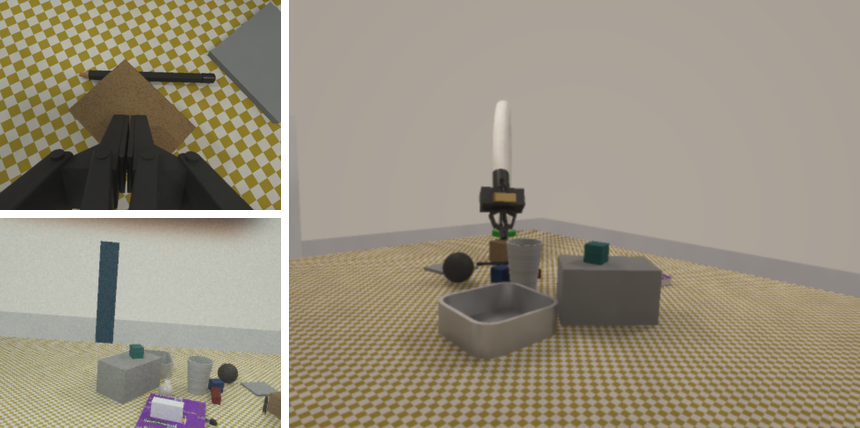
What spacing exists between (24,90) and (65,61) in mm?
45

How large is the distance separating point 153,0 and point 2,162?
0.213 metres

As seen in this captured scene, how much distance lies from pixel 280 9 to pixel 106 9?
19.1 centimetres

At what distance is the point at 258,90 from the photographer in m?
0.160

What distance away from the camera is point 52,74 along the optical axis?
0.533 feet

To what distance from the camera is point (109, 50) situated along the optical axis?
0.555ft

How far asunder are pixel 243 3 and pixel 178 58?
0.101 m

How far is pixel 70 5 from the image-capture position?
0.177 m

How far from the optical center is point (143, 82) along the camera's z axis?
108 millimetres

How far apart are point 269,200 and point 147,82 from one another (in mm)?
152

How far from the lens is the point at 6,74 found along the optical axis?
0.527 ft

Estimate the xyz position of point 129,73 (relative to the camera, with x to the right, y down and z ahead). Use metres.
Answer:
(-0.007, -0.021, 0.109)

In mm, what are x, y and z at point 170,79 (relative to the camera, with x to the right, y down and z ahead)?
(28, -24, 158)

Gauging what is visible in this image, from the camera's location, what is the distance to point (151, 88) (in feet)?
0.354

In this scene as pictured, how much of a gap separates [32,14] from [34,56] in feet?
0.155

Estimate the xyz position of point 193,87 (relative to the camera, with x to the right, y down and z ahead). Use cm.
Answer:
(5.2, -1.7, 16.6)

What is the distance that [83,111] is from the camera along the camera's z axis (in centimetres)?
10.3

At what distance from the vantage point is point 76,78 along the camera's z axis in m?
0.163
